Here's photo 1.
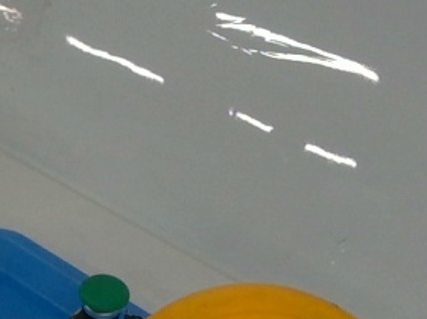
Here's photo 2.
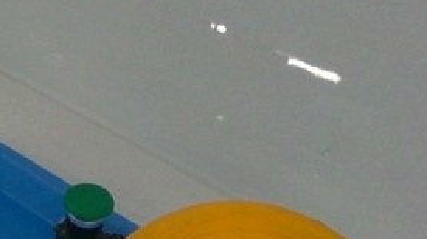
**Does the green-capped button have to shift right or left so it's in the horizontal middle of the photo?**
right

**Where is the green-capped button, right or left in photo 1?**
left

